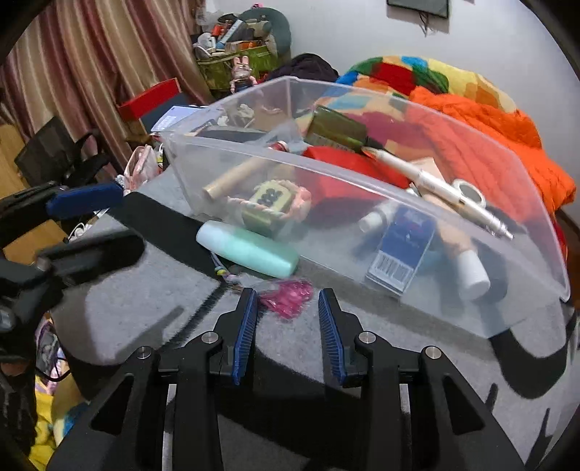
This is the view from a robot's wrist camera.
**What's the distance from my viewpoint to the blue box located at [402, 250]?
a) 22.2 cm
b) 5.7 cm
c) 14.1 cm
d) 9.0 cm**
d

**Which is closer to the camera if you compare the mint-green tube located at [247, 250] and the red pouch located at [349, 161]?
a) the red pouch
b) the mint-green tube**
b

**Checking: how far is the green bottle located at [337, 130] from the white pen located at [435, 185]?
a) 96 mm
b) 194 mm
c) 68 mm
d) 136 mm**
a

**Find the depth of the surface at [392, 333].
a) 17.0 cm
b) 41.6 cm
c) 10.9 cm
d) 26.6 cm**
c

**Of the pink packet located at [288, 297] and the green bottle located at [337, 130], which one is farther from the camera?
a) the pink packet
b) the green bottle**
b

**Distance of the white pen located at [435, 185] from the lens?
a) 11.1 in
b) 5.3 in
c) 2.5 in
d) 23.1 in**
b

